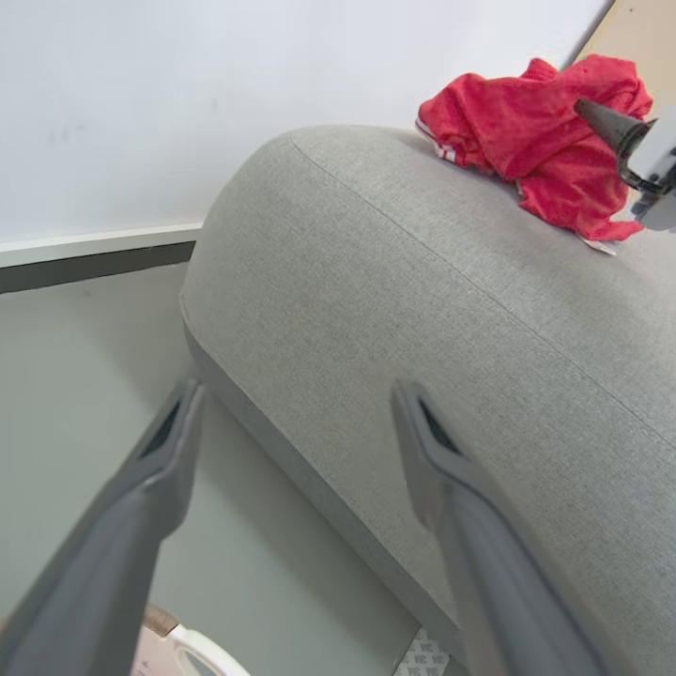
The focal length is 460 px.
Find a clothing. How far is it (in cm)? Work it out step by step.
Pixel: (505, 128)
Endpoints: (526, 209), (539, 59)
Size in the image = sqrt((539 - 526)^2 + (209 - 59)^2) = 151 px
Physical size: about 13.8 cm
Distance from the camera = focal length * physical size / size in the image = 460 * 13.8 / 151 = 42.0 cm
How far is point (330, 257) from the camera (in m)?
0.366
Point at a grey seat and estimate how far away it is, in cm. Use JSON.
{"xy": [376, 275], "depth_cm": 35.0}
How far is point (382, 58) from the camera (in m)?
0.761
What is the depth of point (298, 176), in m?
0.385
